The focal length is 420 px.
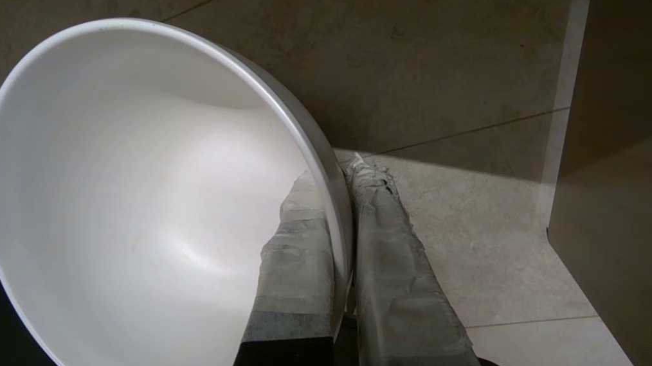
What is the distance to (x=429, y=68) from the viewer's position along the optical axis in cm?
65.5

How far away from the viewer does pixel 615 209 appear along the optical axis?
395 millimetres

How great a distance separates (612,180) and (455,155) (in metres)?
0.270

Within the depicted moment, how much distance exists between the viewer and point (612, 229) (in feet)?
1.299

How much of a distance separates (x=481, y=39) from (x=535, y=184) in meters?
0.233

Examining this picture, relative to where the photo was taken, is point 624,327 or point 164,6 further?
point 164,6

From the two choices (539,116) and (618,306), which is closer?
(618,306)

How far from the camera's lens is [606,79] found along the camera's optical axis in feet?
1.504

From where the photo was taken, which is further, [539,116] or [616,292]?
[539,116]

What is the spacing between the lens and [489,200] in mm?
668

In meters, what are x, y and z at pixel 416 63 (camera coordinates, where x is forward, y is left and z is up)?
(0.658, -0.140, 0.184)

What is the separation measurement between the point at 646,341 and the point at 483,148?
38.4 cm

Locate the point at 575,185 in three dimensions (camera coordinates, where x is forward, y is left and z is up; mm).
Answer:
(520, -304, -4)

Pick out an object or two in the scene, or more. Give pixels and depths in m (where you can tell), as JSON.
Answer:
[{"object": "tiled floor", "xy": [459, 62], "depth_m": 0.642}, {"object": "dish", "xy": [137, 210]}]

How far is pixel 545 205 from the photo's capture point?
2.118 feet

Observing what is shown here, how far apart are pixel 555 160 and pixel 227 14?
0.579 m

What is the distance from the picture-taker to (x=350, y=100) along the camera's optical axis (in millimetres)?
696

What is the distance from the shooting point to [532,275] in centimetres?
67.3
